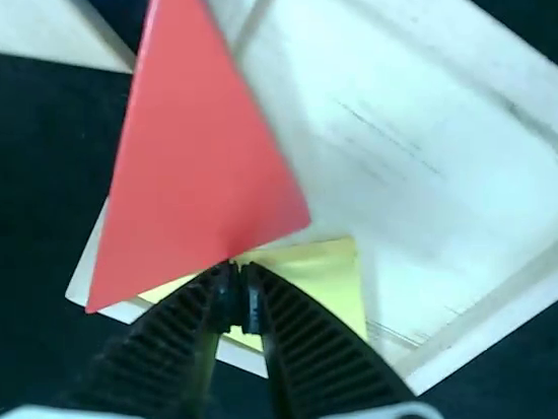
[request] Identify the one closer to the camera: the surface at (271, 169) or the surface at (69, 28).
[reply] surface at (69, 28)
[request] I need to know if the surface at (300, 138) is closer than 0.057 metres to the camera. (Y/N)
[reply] N.
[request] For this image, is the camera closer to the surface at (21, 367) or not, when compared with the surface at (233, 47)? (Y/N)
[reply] N.
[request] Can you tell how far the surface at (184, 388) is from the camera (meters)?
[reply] 0.085
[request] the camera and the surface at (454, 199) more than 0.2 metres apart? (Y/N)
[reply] N.
